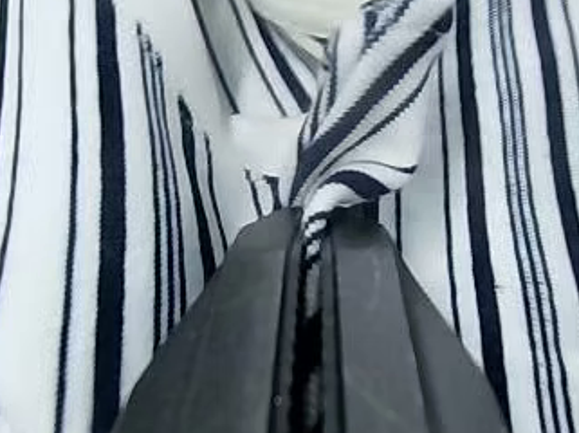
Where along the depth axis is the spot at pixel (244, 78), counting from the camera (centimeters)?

12.8 centimeters

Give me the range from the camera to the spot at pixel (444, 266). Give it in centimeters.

9.9 centimeters

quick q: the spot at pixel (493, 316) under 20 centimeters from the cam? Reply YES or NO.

YES

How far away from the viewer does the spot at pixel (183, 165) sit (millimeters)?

106 millimeters

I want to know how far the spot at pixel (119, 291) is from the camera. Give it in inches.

3.6 inches

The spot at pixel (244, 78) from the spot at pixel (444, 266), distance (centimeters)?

6.4 centimeters

